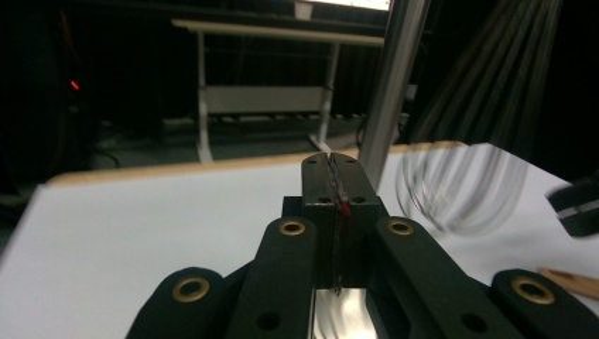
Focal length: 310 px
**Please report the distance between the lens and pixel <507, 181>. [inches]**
20.7 in

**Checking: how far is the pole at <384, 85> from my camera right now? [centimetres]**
17.7 cm

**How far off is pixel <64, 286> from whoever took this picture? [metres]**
0.255 m

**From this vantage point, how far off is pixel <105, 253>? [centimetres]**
29.0 cm

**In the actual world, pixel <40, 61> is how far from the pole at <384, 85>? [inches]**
53.6 in

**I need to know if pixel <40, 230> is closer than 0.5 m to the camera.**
yes

